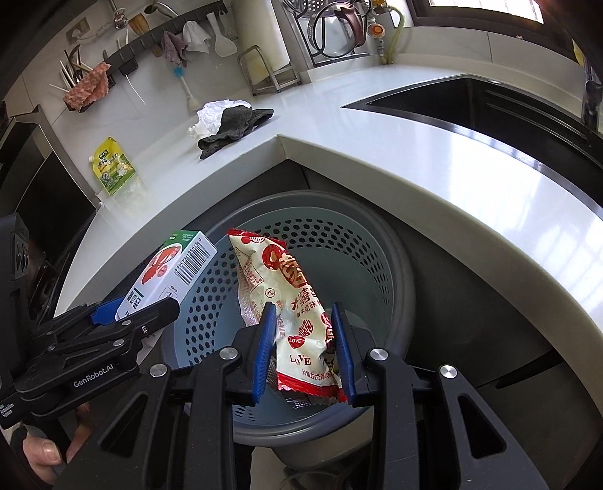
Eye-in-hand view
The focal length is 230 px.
Next: pixel (208, 244) or pixel (245, 401), which is closer to the camera?
A: pixel (208, 244)
B: pixel (245, 401)
B
Find the distance between pixel (136, 172) and the camera.
A: 0.590 meters
B: 1.289 meters
A
At what distance from the camera does pixel (302, 441) appear?
A: 0.239 meters
B: 0.118 meters
C: 0.058 meters
B
Which is the closer of the two, pixel (294, 109) or pixel (461, 242)?
A: pixel (294, 109)
B: pixel (461, 242)
B
Guess how far pixel (334, 223) is from the lens.
A: 0.271 meters
B: 0.420 meters
A
Give the 3D distance separating pixel (294, 109) and pixel (136, 172).
A: 0.329 meters
B: 0.603 meters
C: 1.105 meters
D: 2.026 meters
B
